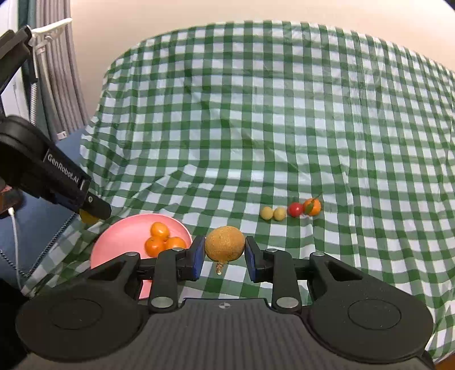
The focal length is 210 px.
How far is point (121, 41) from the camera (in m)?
0.69
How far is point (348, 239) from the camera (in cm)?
36.9
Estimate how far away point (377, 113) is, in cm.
49.1
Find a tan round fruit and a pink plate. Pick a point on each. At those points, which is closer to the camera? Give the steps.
Tan round fruit: pixel (225, 243), depth ≈ 13.2 cm
Pink plate: pixel (114, 242), depth ≈ 37.9 cm
Depths: 13.2 < 37.9
Closer to the camera: tan round fruit
